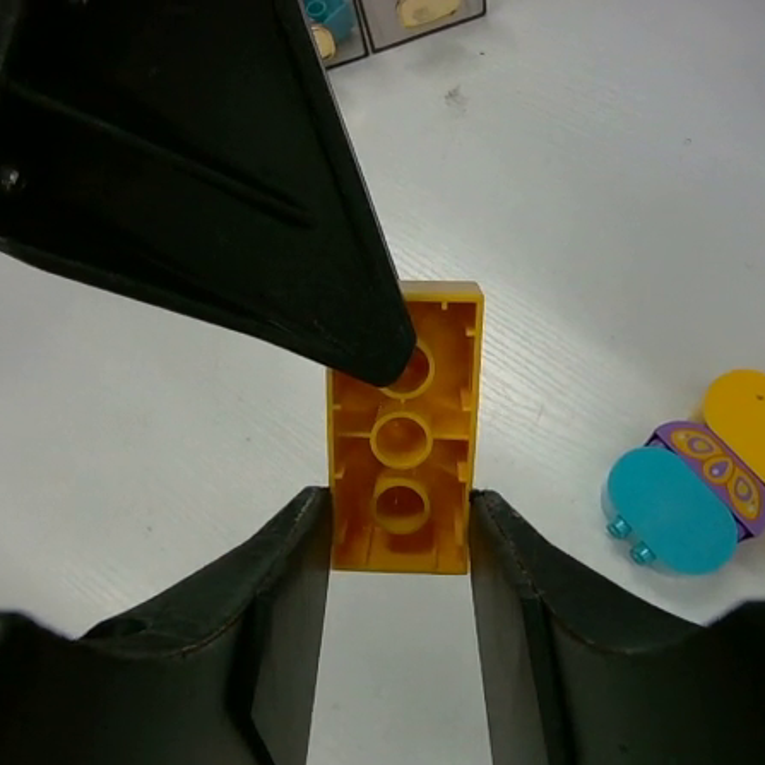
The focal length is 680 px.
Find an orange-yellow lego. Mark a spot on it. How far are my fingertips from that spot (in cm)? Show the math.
Where the fingertips would meet: pixel (398, 502), depth ≈ 14.9 cm
Orange-yellow lego: pixel (401, 440), depth ≈ 14.4 cm
Ahead = object depth - fingertip depth = 14.4 - 14.9 = -0.5 cm
Right of the fingertips ≈ 0.1 cm
Down from the fingertips ≈ -1.4 cm
Straight-line distance = sqrt(ahead^2 + right^2 + down^2) = sqrt((-0.5)^2 + 0.1^2 + (-1.4)^2) = 1.5 cm
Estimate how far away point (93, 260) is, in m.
0.109
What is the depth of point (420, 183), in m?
0.404
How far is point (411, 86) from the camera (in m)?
0.425
